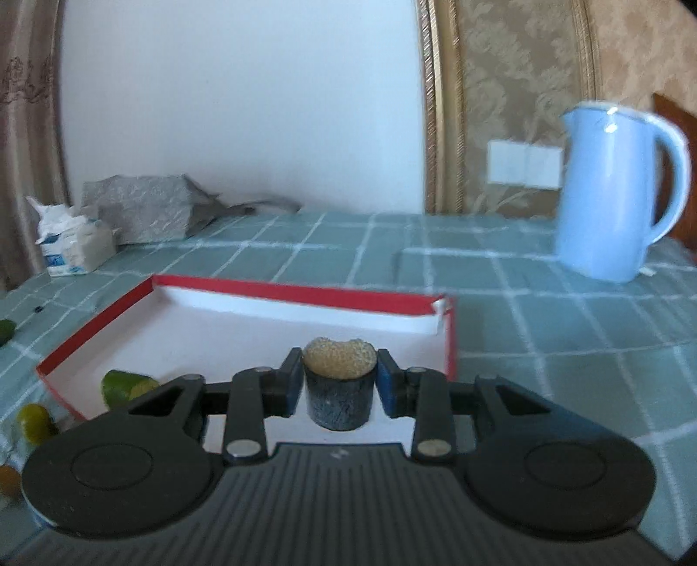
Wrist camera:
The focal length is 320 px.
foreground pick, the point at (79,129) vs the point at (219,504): The point at (219,504)
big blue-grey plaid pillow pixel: Not in frame
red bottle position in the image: Not in this picture
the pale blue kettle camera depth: 12 in
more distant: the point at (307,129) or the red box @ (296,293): The point at (307,129)
